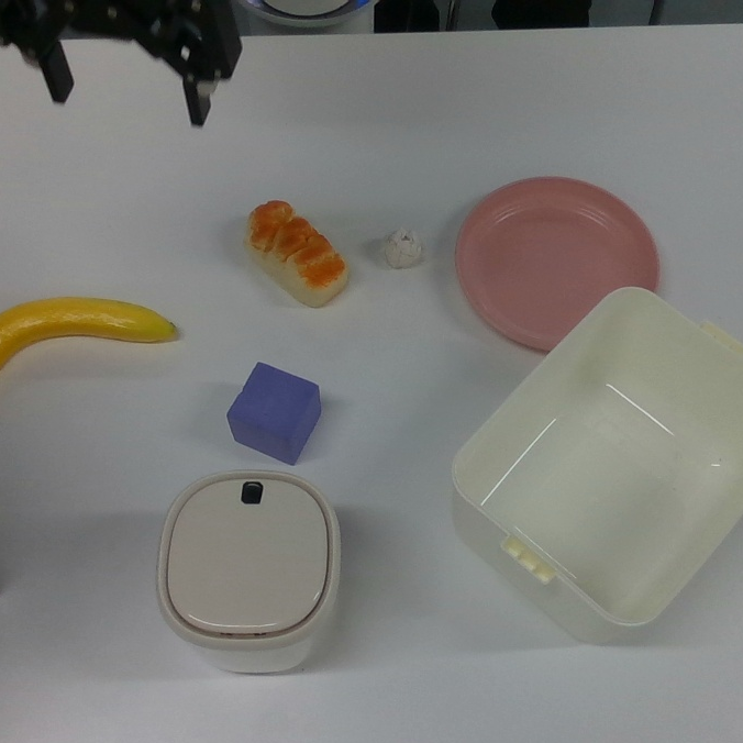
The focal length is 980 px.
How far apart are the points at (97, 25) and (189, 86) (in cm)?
6.2
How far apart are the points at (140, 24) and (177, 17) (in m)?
0.03
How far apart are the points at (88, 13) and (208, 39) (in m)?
0.07
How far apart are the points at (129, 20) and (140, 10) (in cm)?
0.9
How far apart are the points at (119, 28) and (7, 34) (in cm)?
8.3
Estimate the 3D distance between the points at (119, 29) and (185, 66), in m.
0.04
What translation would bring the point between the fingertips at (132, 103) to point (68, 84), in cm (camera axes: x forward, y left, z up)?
0.2, 4.2, 1.3
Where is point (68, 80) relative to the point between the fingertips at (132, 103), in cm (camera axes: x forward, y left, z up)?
0.1, 4.2, 1.5
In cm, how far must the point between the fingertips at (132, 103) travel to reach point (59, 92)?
4.6
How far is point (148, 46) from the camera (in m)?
0.57
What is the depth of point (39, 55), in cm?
60.0
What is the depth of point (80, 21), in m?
0.57
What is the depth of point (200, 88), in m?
0.60
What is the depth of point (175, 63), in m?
0.58
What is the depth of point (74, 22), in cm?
57.3
